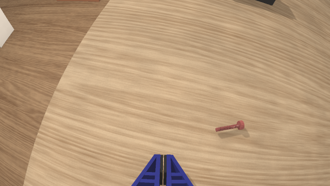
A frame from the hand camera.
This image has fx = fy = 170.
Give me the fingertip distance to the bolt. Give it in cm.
about 6.2 cm
